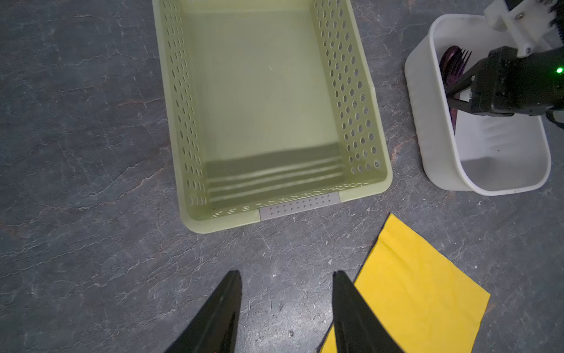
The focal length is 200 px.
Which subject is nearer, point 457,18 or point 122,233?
point 122,233

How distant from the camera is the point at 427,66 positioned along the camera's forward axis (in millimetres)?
282

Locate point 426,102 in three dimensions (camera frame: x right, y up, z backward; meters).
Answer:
(0.210, 0.095, -0.294)

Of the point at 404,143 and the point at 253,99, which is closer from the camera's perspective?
the point at 253,99

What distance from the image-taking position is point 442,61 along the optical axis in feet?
1.103

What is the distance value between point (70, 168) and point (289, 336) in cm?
32.3

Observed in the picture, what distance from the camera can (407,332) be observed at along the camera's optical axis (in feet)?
0.883

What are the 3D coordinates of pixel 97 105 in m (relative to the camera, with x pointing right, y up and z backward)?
(-0.236, 0.075, -0.245)

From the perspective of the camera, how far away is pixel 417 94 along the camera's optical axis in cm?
31.0

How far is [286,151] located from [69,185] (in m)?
0.259

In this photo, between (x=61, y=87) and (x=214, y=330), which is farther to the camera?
(x=61, y=87)

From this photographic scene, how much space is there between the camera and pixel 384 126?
0.314m

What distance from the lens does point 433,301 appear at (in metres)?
0.283

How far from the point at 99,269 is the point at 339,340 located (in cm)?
27.3

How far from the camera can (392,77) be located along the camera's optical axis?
33.0 cm

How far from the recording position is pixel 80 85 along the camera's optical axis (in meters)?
0.245

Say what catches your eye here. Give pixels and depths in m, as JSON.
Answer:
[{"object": "pale green perforated basket", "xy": [262, 91], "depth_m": 0.281}, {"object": "yellow paper napkin", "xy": [421, 290], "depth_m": 0.282}]

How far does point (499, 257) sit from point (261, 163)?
0.404 metres
